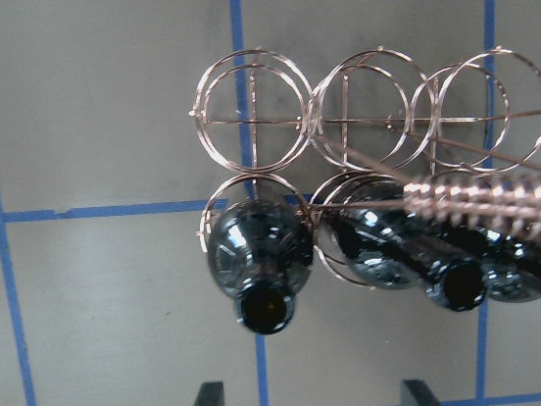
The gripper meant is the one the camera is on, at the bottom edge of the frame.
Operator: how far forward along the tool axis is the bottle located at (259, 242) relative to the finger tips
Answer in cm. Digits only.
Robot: 12.1
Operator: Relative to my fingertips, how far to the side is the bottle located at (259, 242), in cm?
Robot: left by 2.4
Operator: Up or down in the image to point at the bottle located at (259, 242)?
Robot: up
